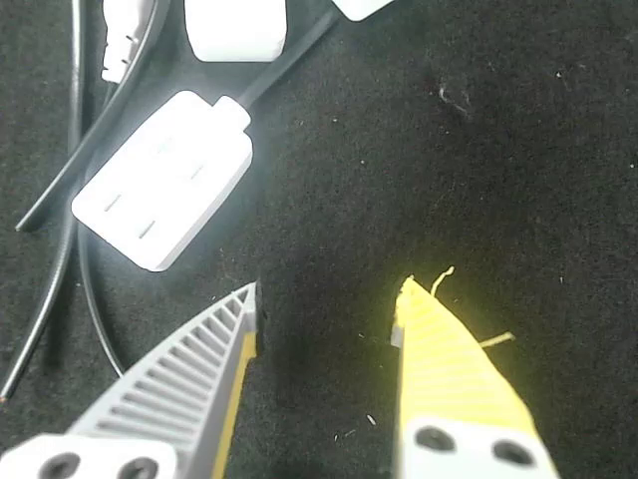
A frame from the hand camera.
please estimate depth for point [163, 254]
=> 5.1 inches
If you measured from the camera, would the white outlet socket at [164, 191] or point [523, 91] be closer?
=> The white outlet socket at [164, 191]
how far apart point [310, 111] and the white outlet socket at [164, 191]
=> 2.4 inches
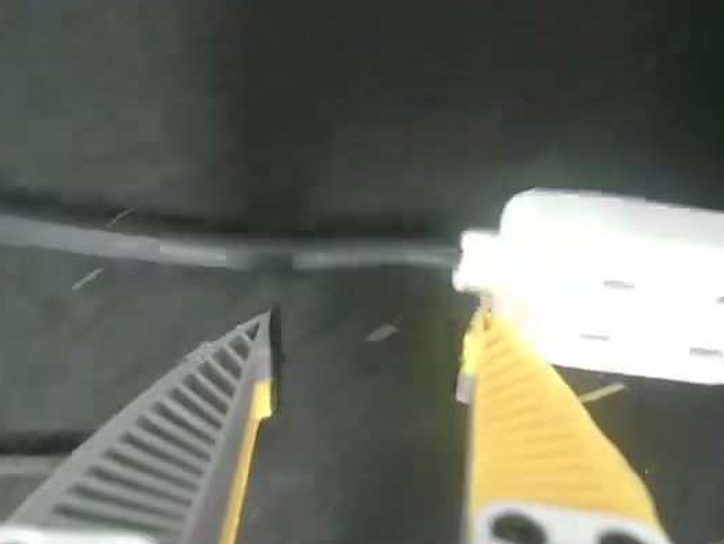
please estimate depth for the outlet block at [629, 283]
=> 4.8 inches
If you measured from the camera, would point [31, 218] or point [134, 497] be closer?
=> Point [134, 497]
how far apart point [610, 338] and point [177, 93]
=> 3.8 inches
